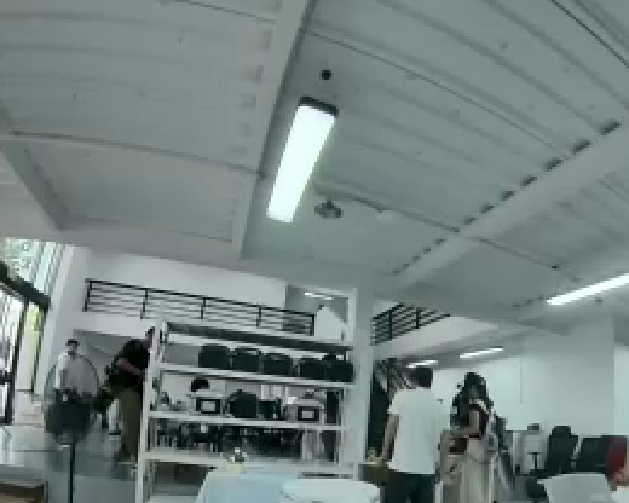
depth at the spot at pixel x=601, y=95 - 5.6 feet.
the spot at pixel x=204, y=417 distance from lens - 9.6 feet.
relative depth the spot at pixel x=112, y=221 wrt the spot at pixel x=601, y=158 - 6.5 feet.
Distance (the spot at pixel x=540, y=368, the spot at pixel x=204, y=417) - 14.8 feet.
